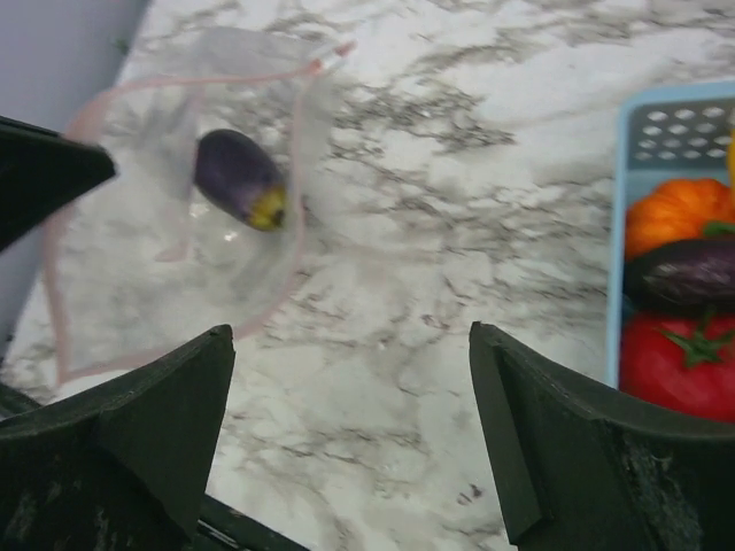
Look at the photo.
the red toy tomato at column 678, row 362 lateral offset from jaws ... 17.8 cm right
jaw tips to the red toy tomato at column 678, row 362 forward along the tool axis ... 4.3 cm
